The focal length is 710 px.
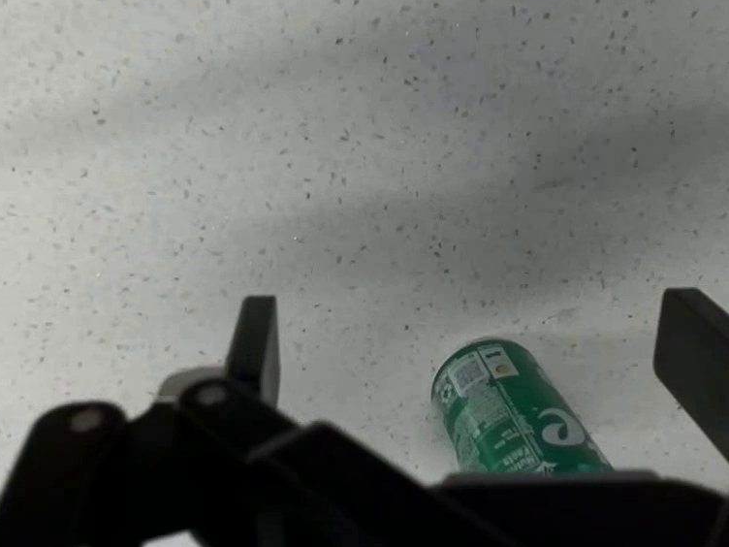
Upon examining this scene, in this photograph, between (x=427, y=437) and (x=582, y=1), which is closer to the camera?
(x=582, y=1)

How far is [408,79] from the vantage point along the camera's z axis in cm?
29.3

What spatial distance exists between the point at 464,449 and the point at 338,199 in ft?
0.40

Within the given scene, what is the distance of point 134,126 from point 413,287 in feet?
0.48

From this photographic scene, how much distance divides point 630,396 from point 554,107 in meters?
0.17

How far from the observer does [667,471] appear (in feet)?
1.38

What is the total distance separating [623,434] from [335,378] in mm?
169

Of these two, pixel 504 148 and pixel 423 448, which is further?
pixel 423 448

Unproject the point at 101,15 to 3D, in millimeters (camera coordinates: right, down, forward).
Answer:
(-100, -98, 260)

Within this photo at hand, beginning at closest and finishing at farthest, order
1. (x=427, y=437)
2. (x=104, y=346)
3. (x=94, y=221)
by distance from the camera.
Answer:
(x=94, y=221) < (x=104, y=346) < (x=427, y=437)

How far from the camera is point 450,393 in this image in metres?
0.34

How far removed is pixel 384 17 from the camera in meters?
0.28

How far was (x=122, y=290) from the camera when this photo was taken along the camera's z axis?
1.019 feet

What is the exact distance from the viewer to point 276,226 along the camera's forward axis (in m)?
0.31

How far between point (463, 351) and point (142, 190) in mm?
170

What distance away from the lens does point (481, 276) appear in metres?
0.34

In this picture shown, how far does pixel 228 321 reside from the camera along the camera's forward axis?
32.7 centimetres

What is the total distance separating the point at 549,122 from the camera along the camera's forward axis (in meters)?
0.31

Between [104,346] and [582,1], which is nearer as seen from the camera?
[582,1]

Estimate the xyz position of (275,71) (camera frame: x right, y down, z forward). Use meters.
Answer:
(-0.036, -0.082, 0.281)

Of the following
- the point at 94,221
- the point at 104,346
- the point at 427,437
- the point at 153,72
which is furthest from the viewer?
the point at 427,437

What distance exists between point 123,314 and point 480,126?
0.18 metres

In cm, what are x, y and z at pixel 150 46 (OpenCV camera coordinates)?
(-8.3, -8.9, 26.9)
